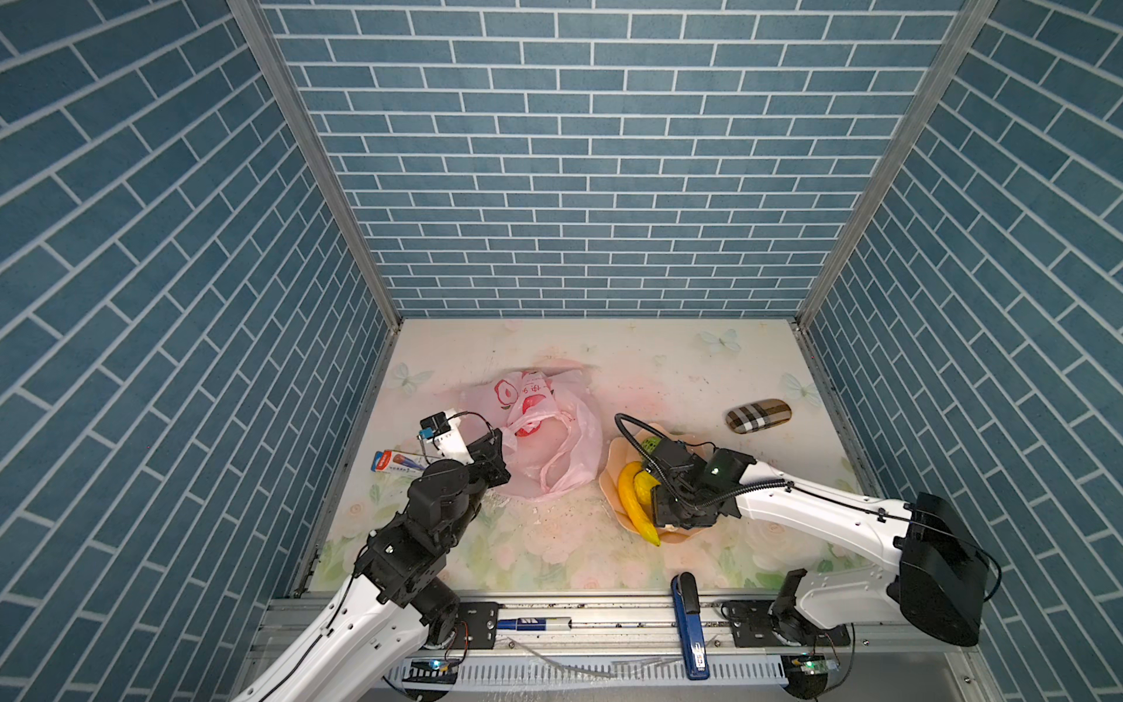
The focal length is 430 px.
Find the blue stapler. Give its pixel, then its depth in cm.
(685, 584), 76.4 cm
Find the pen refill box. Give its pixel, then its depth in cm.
(381, 460), 94.1 cm
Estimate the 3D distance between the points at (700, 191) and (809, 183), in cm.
24.2
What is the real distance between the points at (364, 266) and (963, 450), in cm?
133.5
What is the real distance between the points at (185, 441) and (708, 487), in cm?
73.1
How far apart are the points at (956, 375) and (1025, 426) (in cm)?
13.7
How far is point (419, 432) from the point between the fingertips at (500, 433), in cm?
15.9
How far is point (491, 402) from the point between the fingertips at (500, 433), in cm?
18.7
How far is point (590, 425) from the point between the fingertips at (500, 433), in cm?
20.3
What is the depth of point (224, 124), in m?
0.678
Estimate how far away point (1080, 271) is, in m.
0.575
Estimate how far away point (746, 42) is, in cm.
75.6
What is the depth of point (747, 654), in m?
0.730
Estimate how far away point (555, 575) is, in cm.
81.0
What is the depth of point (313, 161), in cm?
88.3
